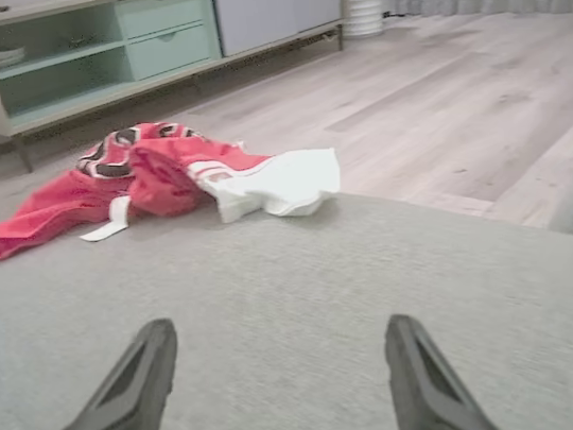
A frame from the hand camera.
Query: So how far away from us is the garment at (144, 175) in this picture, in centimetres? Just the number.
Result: 44.8
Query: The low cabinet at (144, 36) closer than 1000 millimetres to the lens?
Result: no
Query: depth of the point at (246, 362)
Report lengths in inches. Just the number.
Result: 10.7
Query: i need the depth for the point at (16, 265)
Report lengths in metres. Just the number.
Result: 0.435
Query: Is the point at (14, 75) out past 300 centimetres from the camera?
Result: no
